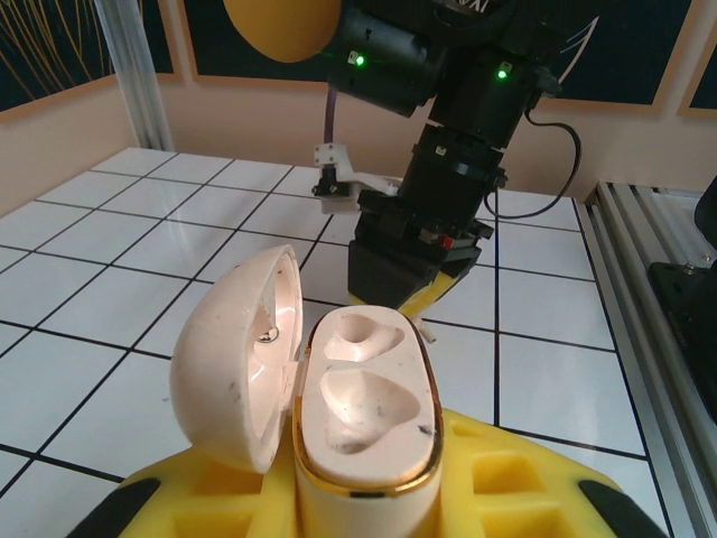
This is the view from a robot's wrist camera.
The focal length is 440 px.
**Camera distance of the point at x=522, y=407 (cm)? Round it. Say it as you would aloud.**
Thirty-three centimetres.

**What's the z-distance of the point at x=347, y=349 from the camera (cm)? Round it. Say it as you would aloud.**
Nine centimetres.

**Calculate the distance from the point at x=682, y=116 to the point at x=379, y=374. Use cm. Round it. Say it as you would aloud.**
Sixty-eight centimetres.

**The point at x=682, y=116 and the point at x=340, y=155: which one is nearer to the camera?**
The point at x=340, y=155.

